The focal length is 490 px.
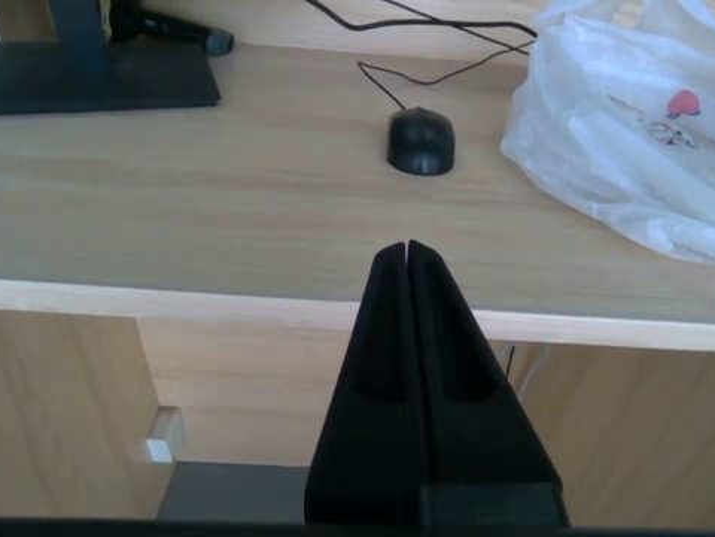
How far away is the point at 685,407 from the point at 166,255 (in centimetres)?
52.1

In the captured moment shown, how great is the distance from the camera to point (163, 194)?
318mm

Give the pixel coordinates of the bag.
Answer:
(672, 134)

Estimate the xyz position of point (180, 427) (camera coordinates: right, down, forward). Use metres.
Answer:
(-0.383, 0.346, 1.061)

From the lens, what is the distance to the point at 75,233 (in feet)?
0.906

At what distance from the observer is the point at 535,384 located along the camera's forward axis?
2.781 feet

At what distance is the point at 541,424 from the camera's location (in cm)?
81.0

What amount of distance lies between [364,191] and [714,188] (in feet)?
0.673

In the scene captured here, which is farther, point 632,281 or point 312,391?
point 312,391

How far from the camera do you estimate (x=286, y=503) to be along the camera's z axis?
3.557 feet

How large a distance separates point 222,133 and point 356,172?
0.410ft

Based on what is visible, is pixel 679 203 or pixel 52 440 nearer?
pixel 679 203

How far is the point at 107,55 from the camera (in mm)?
496

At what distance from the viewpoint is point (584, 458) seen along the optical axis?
66.9cm

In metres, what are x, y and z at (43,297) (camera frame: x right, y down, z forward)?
(-0.154, 0.014, 0.242)

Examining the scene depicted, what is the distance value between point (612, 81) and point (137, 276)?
1.568ft

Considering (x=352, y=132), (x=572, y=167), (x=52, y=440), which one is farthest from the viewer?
(x=52, y=440)

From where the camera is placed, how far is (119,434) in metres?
0.865
